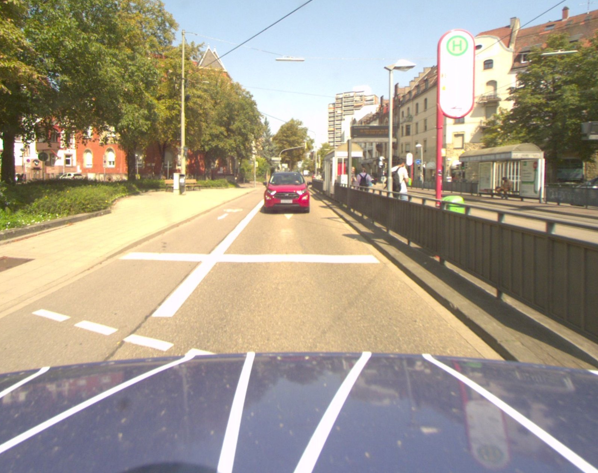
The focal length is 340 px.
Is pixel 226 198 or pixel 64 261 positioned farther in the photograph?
pixel 226 198

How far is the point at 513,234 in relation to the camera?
38.8 ft

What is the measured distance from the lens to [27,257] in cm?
604

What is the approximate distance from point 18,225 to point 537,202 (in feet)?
69.2

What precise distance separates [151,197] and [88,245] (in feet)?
37.9

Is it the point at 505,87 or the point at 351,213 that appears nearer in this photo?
the point at 351,213

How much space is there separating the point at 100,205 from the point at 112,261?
5.13 m

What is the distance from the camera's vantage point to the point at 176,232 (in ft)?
31.3

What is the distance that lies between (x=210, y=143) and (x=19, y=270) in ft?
87.6

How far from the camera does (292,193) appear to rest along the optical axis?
542 inches

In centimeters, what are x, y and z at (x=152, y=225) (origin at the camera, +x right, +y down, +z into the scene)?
(-446, -31, 982)

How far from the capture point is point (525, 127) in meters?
32.1

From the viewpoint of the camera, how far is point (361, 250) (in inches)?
336

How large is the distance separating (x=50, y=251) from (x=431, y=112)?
59.0 m

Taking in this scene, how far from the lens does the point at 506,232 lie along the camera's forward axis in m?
12.1

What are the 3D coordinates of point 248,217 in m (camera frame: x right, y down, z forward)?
(-2.02, -0.74, 12.80)

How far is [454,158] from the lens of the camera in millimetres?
50604

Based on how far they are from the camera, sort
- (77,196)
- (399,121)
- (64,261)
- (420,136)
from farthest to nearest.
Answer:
1. (399,121)
2. (420,136)
3. (77,196)
4. (64,261)

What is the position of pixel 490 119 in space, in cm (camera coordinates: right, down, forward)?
(2499, -1578, 4799)

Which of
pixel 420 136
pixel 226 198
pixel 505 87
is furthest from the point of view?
pixel 420 136

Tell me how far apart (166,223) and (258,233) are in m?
2.87

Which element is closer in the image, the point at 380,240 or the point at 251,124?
the point at 380,240

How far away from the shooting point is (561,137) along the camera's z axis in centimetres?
2849
